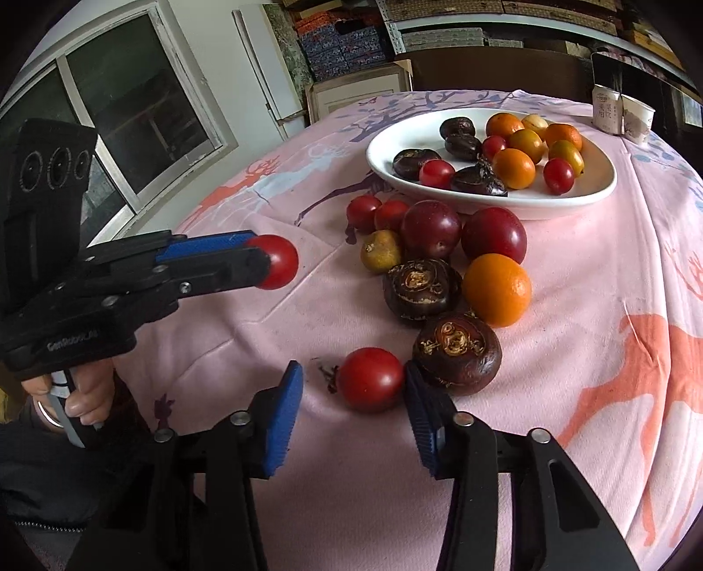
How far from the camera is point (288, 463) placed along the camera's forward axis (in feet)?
0.352

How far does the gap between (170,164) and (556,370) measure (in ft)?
5.515

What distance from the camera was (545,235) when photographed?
157 millimetres

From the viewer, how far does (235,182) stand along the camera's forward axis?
1.351 feet

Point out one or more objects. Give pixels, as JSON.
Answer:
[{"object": "water chestnut", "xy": [457, 353]}]

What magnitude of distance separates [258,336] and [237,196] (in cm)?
28.7

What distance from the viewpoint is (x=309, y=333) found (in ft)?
0.534

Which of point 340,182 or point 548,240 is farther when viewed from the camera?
point 340,182

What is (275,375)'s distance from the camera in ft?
0.466

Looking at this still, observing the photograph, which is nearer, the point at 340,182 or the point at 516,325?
the point at 516,325

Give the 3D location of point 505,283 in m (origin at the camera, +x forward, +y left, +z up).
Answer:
(0.108, -0.068, 0.007)

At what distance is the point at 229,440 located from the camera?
0.213ft

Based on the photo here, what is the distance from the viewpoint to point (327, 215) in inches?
9.91

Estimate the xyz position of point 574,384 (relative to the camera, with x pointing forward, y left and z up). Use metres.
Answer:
(0.092, -0.105, -0.041)

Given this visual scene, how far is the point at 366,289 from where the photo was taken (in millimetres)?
173

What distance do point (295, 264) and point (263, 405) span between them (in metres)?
0.069

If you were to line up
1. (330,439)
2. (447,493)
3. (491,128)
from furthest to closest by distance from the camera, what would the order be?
(491,128)
(330,439)
(447,493)

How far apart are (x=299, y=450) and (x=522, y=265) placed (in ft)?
0.546
